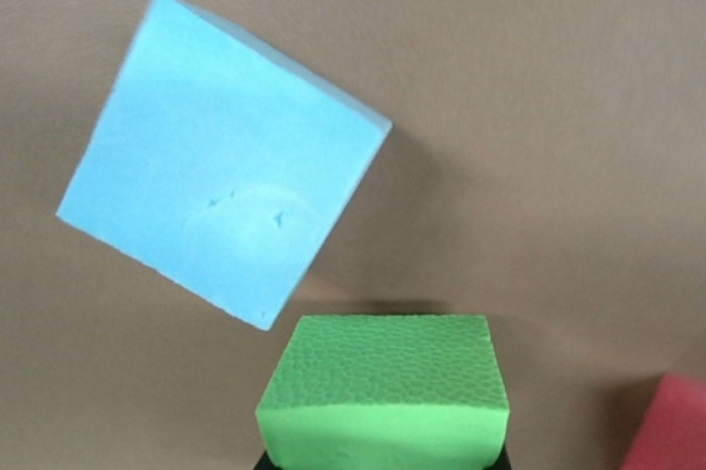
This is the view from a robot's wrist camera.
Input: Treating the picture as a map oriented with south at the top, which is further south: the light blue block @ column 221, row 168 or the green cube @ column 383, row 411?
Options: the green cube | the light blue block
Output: the light blue block
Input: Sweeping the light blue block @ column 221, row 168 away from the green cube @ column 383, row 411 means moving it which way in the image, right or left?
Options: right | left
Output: left
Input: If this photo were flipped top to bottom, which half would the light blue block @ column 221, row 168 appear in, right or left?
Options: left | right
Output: left
